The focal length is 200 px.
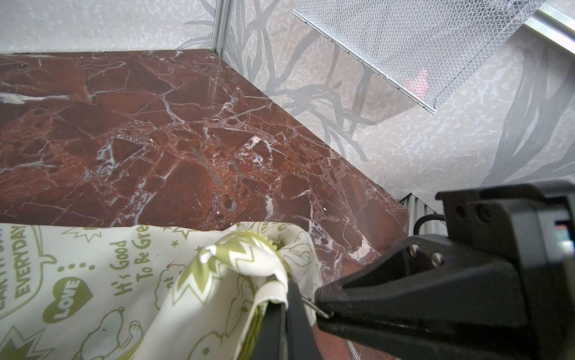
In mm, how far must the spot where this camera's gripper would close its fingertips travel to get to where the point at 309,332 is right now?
31

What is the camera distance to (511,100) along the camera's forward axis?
399 millimetres

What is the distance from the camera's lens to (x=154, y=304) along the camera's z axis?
192mm

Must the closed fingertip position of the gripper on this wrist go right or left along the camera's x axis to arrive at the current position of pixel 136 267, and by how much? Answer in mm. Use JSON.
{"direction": "left", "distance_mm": 146}

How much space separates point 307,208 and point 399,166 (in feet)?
1.126

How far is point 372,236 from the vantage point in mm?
397

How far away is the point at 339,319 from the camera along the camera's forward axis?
0.325 ft

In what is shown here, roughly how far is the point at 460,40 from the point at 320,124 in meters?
0.337

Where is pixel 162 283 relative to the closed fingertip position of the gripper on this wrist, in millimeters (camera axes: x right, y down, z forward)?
(-124, 47, 108)

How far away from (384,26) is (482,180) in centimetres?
40.6

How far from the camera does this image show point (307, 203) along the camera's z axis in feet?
1.248

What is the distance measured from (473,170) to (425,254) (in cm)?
53.0

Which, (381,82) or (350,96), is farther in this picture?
(350,96)

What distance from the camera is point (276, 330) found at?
66 millimetres

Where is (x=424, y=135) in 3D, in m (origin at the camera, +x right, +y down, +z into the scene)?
(0.342, -0.102, 0.499)

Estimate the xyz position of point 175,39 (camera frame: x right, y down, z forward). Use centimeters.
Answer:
(-30.2, -35.3, 54.5)

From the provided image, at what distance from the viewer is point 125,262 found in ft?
0.632

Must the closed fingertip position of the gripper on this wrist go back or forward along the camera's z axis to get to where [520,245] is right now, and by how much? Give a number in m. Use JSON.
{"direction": "back", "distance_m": 0.021}

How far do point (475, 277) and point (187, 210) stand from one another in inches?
11.38

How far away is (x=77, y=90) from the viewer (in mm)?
322

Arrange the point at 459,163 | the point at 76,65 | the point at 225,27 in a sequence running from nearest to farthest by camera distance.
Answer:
the point at 76,65 < the point at 459,163 < the point at 225,27

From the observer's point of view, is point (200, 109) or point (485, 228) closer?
point (485, 228)

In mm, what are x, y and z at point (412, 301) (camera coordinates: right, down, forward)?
(53, 48, 85)

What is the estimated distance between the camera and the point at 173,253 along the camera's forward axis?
0.216 m

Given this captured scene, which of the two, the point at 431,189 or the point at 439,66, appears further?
the point at 431,189

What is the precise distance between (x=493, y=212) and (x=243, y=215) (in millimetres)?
275

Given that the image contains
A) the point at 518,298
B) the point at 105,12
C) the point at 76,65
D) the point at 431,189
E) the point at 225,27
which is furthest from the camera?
the point at 225,27
